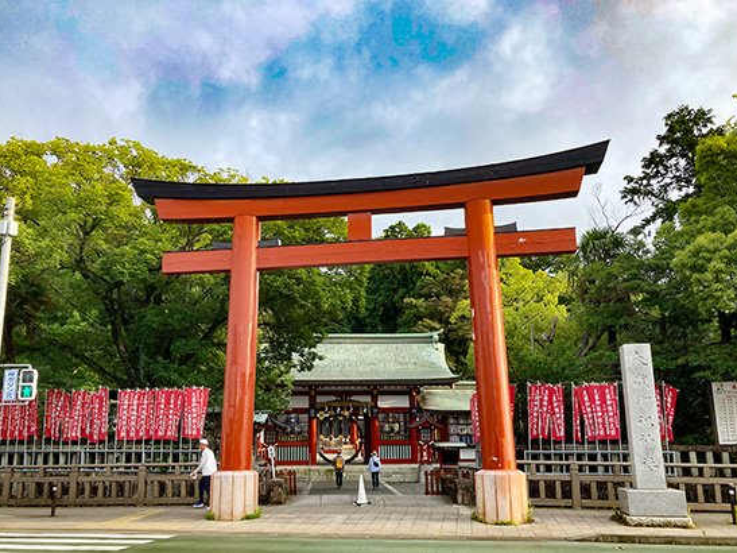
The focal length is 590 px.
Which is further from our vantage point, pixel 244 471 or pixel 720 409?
pixel 720 409

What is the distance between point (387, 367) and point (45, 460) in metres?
17.2

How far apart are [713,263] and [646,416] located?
5.15 metres

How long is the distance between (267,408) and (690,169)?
2235 centimetres

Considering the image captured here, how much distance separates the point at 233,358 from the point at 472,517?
19.3ft

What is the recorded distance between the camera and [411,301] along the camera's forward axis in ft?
155

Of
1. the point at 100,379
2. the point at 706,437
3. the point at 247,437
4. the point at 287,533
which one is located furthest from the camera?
the point at 100,379

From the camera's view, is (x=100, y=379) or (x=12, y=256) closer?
(x=12, y=256)

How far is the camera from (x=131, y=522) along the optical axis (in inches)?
462

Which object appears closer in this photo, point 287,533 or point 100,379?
point 287,533

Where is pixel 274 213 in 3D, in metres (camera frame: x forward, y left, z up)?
(13.58, 2.18, 1.45)

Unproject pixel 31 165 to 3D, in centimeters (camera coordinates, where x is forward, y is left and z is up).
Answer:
(1761, 1018, 336)

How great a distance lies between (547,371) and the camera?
714 inches

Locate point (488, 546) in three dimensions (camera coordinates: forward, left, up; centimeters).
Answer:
(914, -185, -418)

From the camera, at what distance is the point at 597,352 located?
60.1 feet

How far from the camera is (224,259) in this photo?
44.1ft

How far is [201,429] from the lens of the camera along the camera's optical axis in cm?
1571

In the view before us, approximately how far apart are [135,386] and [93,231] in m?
5.12

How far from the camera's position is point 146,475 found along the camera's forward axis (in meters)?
15.0

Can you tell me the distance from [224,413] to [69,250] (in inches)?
305

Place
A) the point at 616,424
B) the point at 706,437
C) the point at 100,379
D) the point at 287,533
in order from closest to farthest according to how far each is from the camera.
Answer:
the point at 287,533 → the point at 616,424 → the point at 706,437 → the point at 100,379

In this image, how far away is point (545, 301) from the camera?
31747 millimetres

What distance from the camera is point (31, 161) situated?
57.9 ft
